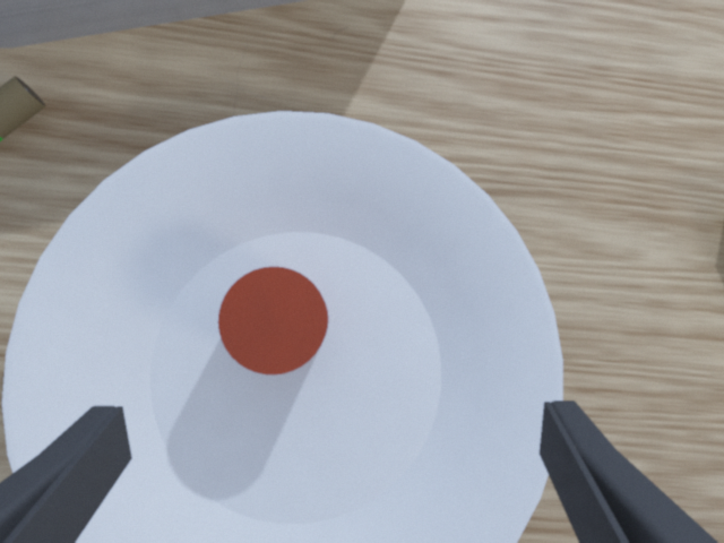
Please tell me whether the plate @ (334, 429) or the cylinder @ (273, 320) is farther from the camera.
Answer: plate
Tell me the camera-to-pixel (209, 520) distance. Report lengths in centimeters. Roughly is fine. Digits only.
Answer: 21
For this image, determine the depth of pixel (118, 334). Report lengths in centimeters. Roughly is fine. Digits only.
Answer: 21
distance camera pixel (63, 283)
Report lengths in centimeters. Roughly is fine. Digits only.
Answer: 20
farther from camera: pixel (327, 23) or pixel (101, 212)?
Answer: pixel (327, 23)
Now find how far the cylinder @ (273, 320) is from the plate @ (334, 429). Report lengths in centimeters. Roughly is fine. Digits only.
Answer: 6
